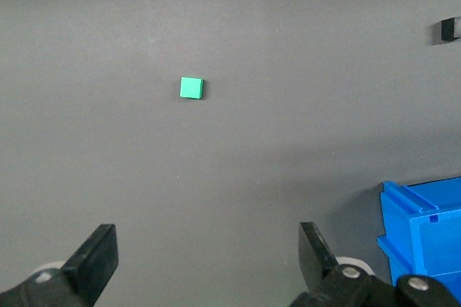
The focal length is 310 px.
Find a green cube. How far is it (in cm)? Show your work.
Position in the image: (191, 90)
Opposite edges: (181, 87), (202, 89)
Apparent size = √((202 - 181)² + (89 - 87)²) = 21 px
True size ≈ 3.8 cm
Depth = focal length · true size / apparent size = 310 · 3.8 / 21 = 56.1 cm
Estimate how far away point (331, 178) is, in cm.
61.3
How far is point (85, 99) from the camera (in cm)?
60.1
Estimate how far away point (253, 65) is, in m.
0.582
